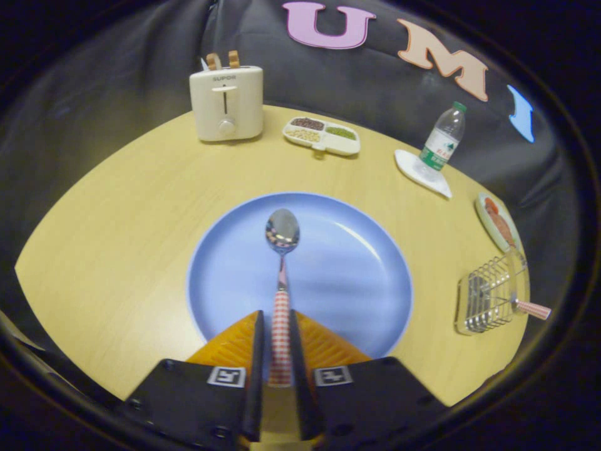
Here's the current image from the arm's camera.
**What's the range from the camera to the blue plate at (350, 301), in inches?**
about 7.2 in

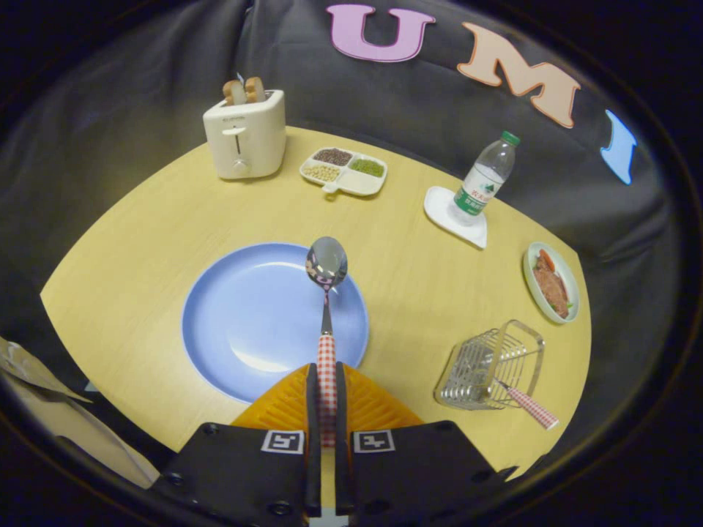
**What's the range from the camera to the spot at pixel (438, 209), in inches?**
about 17.6 in

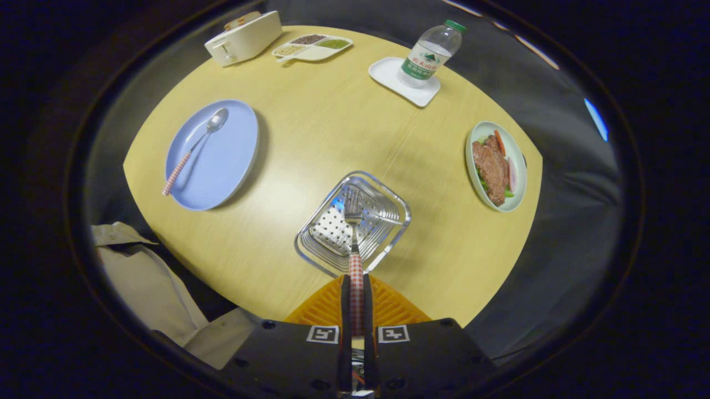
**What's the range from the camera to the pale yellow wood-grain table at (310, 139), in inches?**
about 10.0 in

